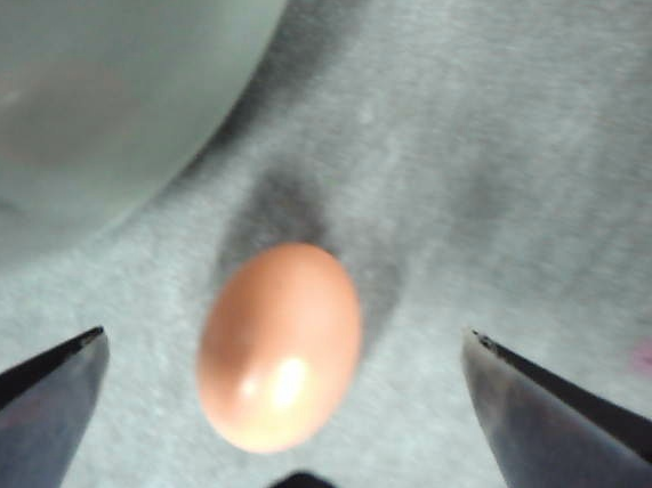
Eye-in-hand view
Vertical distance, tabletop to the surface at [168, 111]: 4 cm.
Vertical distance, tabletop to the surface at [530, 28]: 0 cm.
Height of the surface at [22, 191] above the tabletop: 4 cm.
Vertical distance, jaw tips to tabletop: 3 cm.
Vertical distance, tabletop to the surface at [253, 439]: 3 cm.
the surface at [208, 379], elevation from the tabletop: 3 cm.
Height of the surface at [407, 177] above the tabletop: 0 cm.
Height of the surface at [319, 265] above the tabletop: 3 cm.
